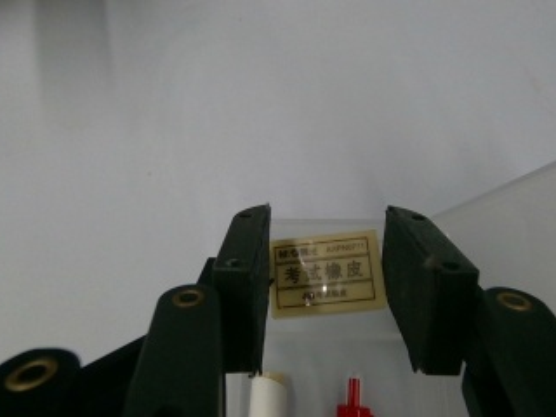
(1) From the camera, how far is the pale yellow eraser at (327,273)?
Solution: 3.9 in.
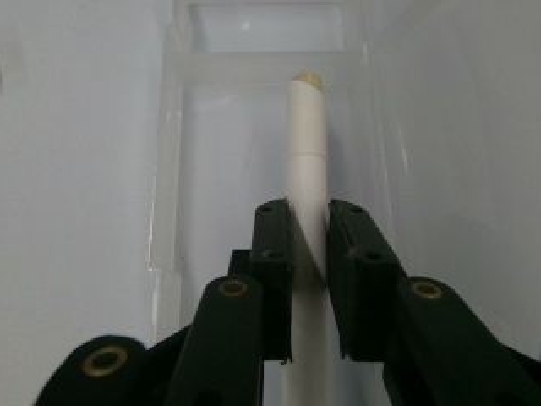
(2) From the camera, how far is the spot at (39,288)?
Solution: 4.9 in.
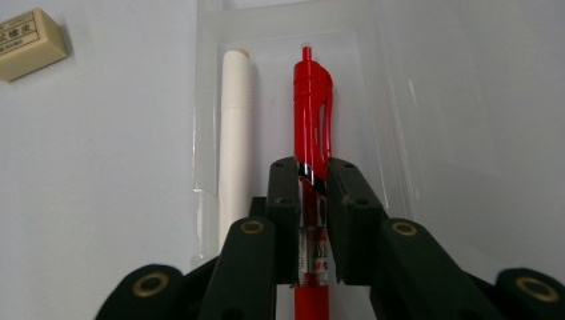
(3) From the camera, how far is the white cylindrical stick at (235,134)?
Solution: 4.3 in.
